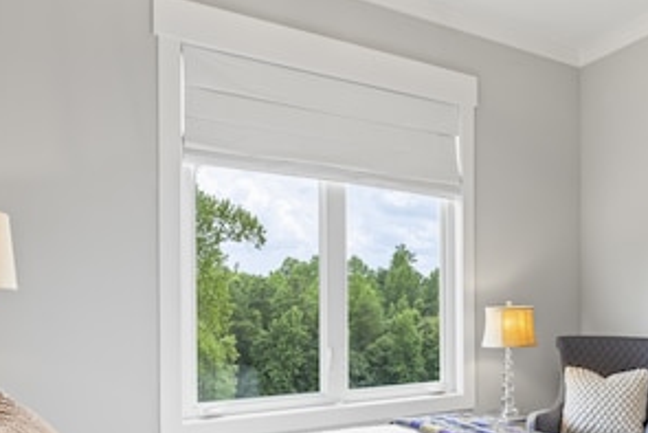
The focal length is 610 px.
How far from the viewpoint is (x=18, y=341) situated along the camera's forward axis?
2654mm

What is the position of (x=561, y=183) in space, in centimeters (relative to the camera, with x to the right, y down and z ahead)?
(156, -22, 380)

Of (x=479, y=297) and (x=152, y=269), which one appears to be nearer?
(x=152, y=269)

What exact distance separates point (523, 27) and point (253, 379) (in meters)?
2.58

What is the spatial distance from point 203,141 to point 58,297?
897 mm

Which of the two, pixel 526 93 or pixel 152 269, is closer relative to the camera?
pixel 152 269

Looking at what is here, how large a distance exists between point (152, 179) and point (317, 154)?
0.78 meters

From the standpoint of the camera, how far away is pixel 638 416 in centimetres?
274

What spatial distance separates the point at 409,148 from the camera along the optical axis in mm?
3433

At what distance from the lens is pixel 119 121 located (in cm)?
291

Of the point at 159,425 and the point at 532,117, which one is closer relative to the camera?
the point at 159,425

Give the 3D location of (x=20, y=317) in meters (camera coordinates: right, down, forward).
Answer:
(-1.14, 0.41, 2.67)

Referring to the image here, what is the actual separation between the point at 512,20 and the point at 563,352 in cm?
201

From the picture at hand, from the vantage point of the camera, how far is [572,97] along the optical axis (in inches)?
154

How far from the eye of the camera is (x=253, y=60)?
3161 millimetres

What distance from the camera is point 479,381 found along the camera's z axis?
3.41 meters

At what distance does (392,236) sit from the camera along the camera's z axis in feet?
11.4

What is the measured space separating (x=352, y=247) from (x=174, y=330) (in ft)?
3.33

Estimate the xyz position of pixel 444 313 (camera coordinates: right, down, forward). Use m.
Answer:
(0.72, 0.57, 3.48)

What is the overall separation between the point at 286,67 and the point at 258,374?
5.00ft

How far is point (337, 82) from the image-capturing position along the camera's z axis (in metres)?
3.31
